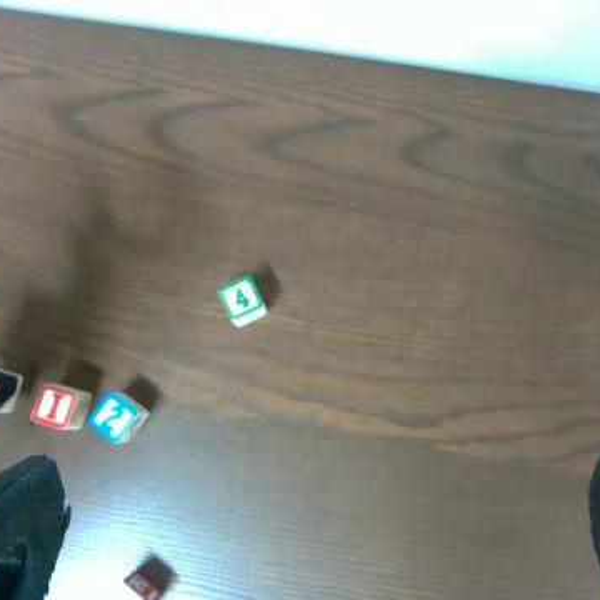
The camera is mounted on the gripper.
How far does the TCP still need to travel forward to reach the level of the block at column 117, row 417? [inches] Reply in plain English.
Counting only the direction the gripper points, the block at column 117, row 417 is ahead of the jaw tips by 10.7 in.
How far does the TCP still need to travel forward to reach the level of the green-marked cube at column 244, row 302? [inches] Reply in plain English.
Counting only the direction the gripper points, the green-marked cube at column 244, row 302 is ahead of the jaw tips by 12.9 in.
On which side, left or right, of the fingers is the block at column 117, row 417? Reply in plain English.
With the gripper as reference, the block at column 117, row 417 sits to the left.
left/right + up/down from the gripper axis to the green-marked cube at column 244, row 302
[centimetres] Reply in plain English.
Aligning the claw with the green-marked cube at column 244, row 302 in the gripper frame takes 6.3 cm to the left and 11.6 cm down.
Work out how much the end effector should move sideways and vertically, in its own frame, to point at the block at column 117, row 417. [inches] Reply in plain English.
To center the block at column 117, row 417 on the tool axis, the gripper moves 6.3 in to the left and 7.5 in down.
